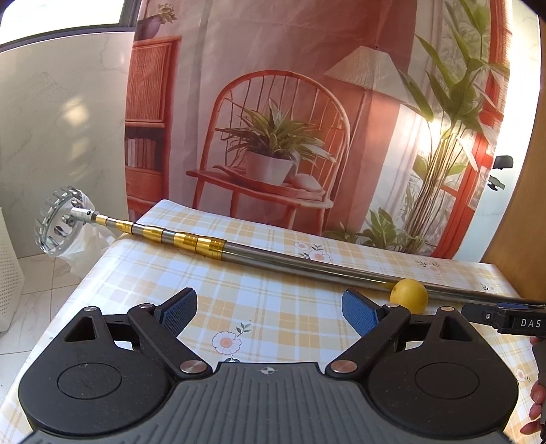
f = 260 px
**Question:** The surface at (395, 328) or the surface at (404, 360): which one is nearer the camera?
**Answer:** Weighing the surface at (395, 328) against the surface at (404, 360) for camera distance, the nearer is the surface at (404, 360).

**Question:** Work out how far the surface at (171, 196) is from the camera's viewpoint.
**Answer:** The surface at (171, 196) is at a depth of 32 inches.

**Question:** Give me the depth of the surface at (341, 118).
**Answer:** From the lens, the surface at (341, 118) is about 25 inches away.

**Question:** From the camera, how far is the surface at (461, 291)?
**Answer:** The depth of the surface at (461, 291) is 14 inches.

**Question:** Depth-wise, which is further back, the surface at (331, 284) or the surface at (449, 103)?
**Answer:** In terms of distance to the camera, between the surface at (331, 284) and the surface at (449, 103) the larger belongs to the surface at (449, 103).

